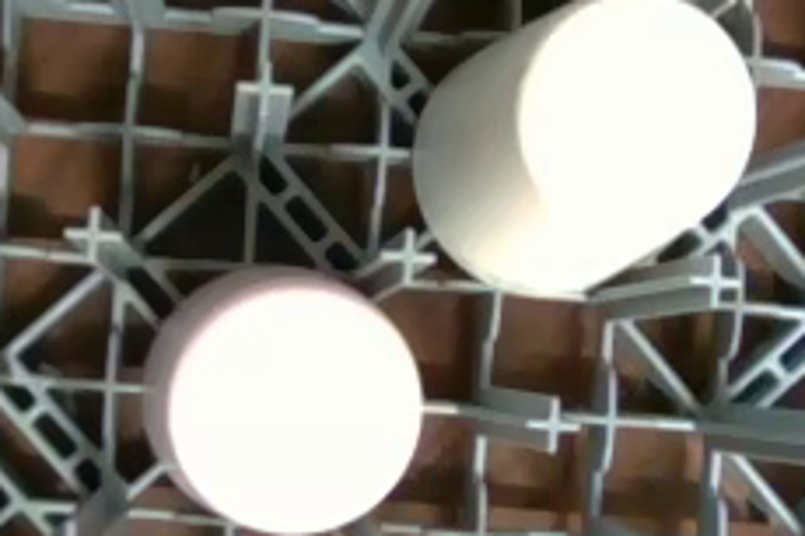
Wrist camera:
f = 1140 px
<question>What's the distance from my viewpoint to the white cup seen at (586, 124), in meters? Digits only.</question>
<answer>0.258</answer>
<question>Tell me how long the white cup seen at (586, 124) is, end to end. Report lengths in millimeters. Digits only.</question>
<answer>90</answer>
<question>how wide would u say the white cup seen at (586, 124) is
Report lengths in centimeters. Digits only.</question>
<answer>6.1</answer>
